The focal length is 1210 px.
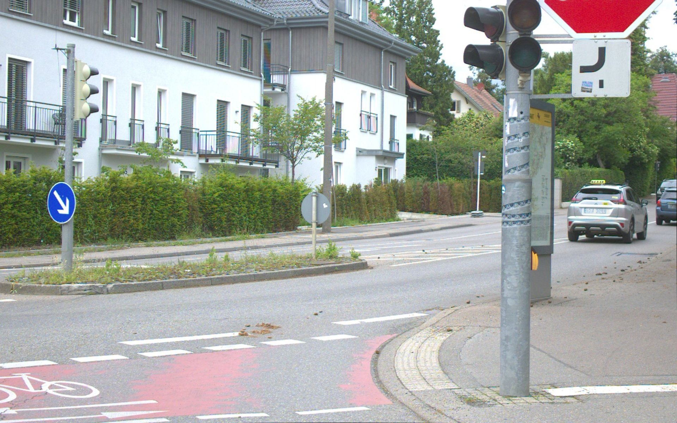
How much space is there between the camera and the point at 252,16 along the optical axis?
51823mm

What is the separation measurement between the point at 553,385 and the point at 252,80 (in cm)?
4377

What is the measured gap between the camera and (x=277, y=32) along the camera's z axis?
60.2 m

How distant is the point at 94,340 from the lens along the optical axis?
12010 mm

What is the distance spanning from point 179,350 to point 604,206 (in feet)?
77.9

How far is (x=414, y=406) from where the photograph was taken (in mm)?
8819

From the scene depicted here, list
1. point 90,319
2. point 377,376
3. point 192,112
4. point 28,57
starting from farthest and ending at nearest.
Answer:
point 192,112, point 28,57, point 90,319, point 377,376

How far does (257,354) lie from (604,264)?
1501 centimetres

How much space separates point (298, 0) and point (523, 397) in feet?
176

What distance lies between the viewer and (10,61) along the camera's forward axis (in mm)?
37509

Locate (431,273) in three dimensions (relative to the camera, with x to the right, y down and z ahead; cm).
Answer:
(171, 117, 2170)

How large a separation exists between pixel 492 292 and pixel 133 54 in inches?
1120

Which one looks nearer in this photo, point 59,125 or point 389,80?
point 59,125

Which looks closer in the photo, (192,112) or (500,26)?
(500,26)

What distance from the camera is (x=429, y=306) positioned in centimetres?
1586

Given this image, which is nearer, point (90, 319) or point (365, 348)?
point (365, 348)

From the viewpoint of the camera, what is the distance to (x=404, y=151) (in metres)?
63.7

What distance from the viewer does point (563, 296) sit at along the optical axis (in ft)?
53.6

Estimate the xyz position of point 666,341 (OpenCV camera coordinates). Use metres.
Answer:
(3.31, 1.33, 12.08)

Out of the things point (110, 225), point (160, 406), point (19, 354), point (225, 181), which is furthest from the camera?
point (225, 181)

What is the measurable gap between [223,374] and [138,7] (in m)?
35.6

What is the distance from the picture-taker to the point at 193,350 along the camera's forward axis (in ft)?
37.9

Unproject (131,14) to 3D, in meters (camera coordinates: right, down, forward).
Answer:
(-7.41, -6.91, 43.68)
